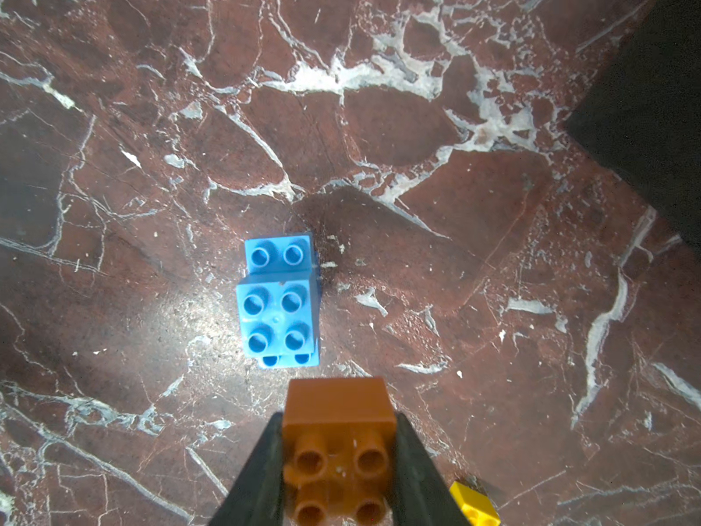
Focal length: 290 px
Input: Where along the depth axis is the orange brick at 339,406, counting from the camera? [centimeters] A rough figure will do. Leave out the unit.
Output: 8
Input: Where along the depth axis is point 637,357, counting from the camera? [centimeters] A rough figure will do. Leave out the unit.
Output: 23
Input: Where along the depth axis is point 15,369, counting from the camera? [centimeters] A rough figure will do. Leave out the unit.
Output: 20
